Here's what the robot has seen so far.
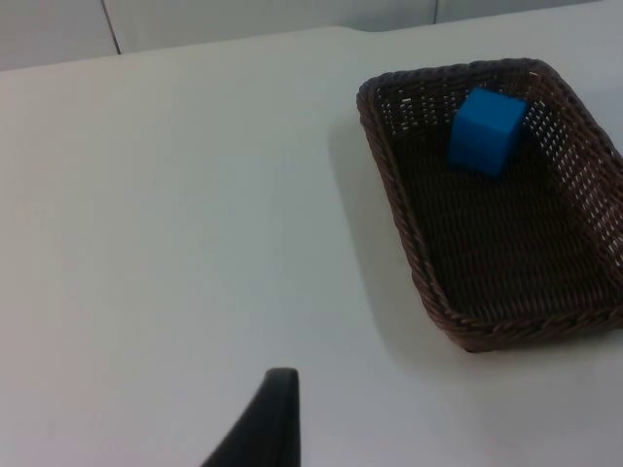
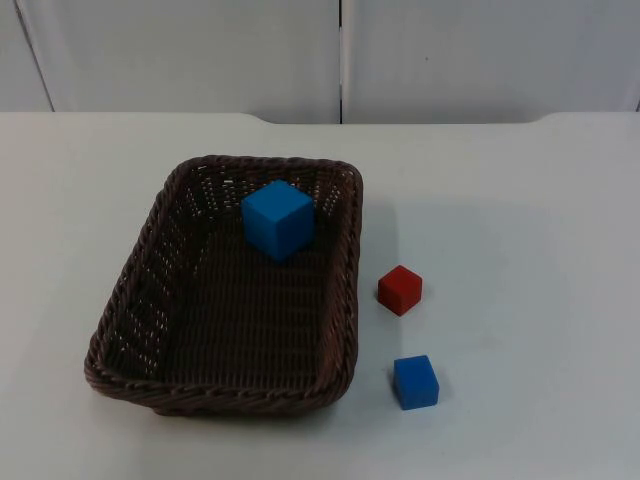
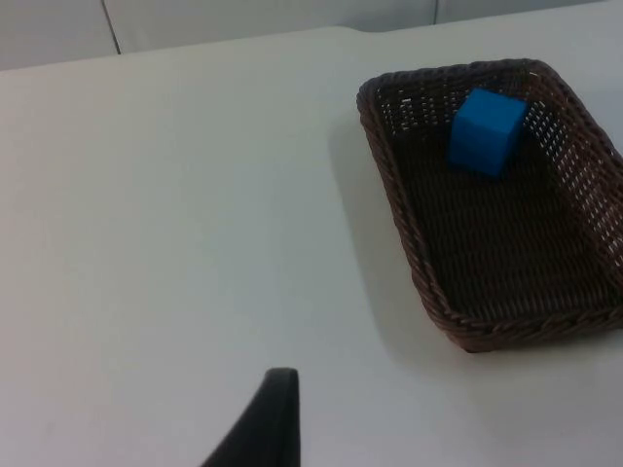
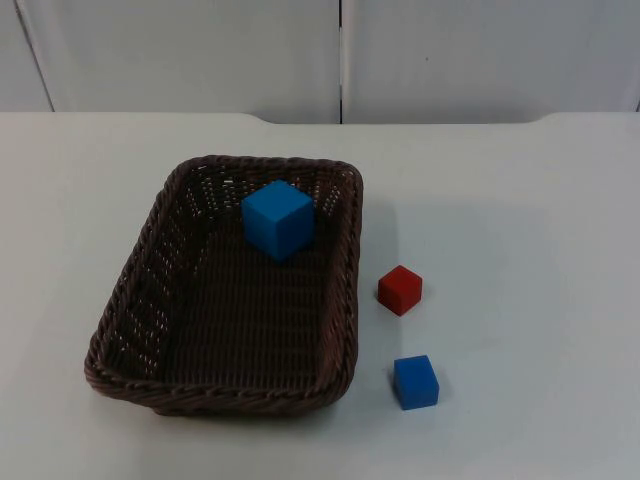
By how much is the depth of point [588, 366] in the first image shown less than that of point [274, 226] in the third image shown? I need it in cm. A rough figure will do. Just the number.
10

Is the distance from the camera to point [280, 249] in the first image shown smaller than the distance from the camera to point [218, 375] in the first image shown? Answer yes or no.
No.

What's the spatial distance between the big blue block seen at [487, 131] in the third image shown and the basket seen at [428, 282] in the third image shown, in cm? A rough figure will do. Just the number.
18

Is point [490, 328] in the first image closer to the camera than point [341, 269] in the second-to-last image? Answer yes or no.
Yes.

